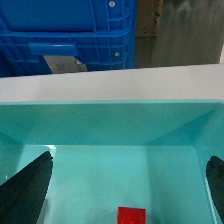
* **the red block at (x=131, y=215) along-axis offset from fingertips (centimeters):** 3.2
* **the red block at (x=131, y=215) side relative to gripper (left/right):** right
